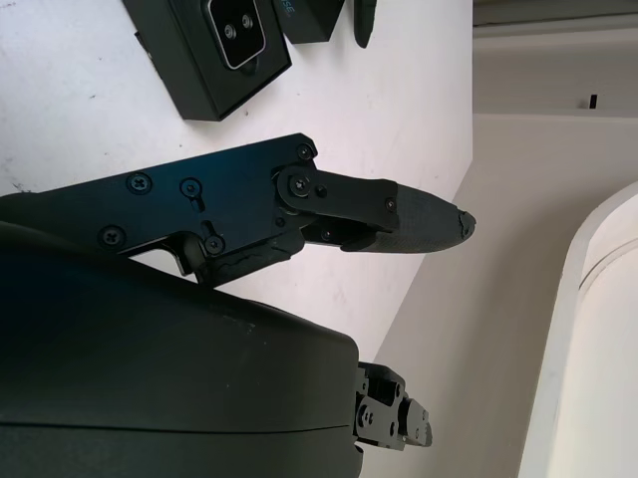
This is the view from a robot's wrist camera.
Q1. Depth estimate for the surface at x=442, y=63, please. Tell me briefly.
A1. It's 690 millimetres away.

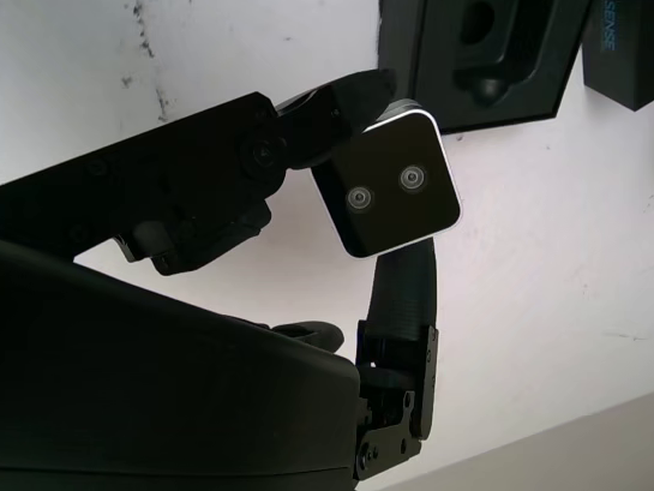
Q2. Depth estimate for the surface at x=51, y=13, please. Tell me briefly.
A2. It's 182 millimetres away.

